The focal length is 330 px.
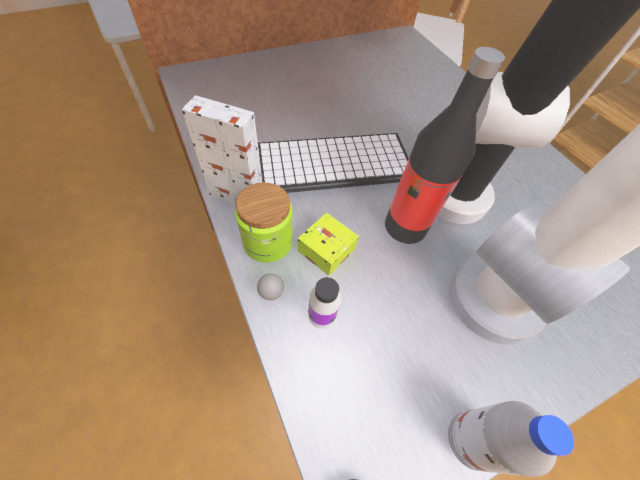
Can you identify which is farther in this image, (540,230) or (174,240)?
(174,240)

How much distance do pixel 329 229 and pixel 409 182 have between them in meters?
0.140

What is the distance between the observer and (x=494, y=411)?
331 mm

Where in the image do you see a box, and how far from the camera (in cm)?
[327,243], 50.5 cm

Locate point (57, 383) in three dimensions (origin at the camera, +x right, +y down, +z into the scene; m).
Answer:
(-0.827, 0.452, 1.033)

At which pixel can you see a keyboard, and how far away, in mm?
[333,162], 636 mm

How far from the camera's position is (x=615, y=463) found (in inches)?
39.89

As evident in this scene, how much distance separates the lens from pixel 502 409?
32.7cm

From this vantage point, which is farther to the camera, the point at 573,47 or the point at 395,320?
the point at 395,320

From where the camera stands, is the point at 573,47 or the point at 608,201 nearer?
the point at 608,201

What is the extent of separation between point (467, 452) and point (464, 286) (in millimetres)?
213

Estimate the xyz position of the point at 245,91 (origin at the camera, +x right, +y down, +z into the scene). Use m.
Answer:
(-0.174, -0.348, 0.768)

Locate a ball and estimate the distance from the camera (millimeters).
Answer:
(270,286), 464 millimeters

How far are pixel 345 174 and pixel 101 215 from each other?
1.233 meters

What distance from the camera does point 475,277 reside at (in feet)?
1.630

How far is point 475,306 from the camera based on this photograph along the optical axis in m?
0.471

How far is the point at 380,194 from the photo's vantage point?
0.622 meters

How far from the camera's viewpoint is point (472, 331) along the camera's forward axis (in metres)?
0.482

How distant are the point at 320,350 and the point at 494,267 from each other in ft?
0.834

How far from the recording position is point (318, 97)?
77.4 cm
